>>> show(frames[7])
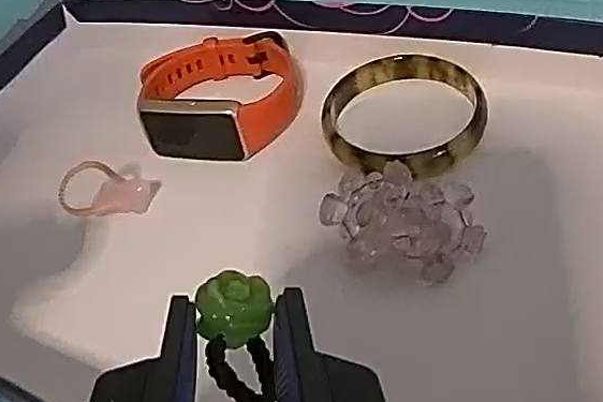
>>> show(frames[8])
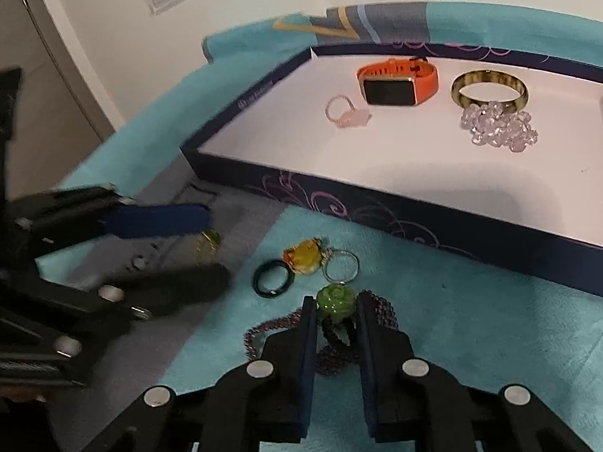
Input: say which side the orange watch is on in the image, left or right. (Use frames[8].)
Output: Right.
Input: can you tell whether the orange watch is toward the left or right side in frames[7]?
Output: Left.
